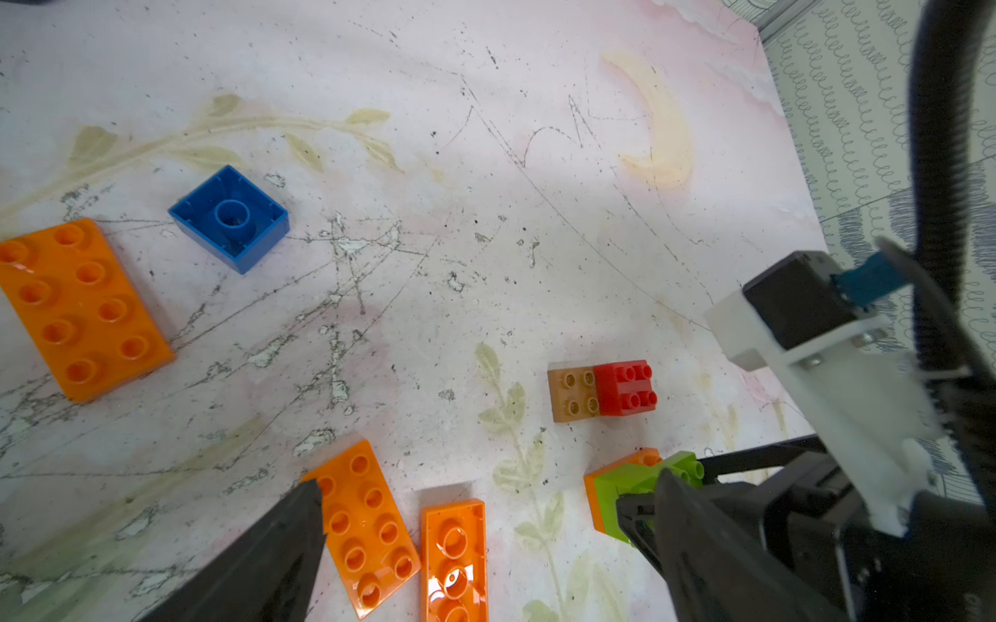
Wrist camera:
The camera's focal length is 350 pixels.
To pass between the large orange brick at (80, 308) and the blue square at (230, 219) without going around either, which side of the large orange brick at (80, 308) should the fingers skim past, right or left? right
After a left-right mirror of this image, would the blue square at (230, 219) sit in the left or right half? right
